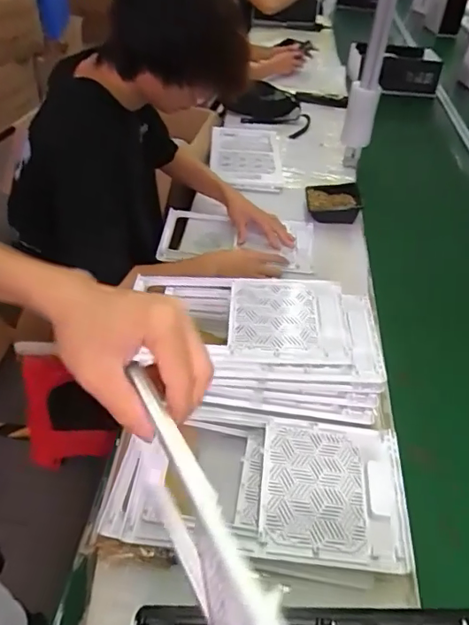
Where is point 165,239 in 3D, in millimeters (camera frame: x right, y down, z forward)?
(-160, -172, 1222)

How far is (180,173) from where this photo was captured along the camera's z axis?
130.2cm

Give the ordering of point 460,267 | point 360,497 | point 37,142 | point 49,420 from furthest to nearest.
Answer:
1. point 49,420
2. point 460,267
3. point 37,142
4. point 360,497

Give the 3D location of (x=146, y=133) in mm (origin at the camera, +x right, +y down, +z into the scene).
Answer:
(-206, -421, 1215)

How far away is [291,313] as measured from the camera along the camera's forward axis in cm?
84.5

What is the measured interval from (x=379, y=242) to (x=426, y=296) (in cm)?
19.8

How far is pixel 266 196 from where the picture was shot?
137.1 cm

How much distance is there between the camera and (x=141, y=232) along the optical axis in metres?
1.302

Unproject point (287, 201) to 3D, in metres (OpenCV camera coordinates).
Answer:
(0.140, -0.294, 1.353)

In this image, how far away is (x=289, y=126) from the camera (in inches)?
68.93

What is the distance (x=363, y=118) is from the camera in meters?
1.388

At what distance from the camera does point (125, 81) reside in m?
0.912

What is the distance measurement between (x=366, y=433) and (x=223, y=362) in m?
0.237

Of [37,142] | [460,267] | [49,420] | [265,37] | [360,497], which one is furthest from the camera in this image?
[265,37]

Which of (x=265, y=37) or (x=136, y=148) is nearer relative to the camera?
(x=136, y=148)

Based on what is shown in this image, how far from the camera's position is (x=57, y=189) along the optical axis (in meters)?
1.249

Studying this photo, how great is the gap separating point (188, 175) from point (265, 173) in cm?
24.3

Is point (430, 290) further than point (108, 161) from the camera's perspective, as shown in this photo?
Yes

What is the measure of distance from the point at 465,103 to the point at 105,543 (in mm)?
2496

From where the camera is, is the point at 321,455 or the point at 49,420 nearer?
the point at 321,455

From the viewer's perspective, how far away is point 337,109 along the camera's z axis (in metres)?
1.873

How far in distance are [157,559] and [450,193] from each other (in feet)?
3.951

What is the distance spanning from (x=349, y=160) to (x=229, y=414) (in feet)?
3.255
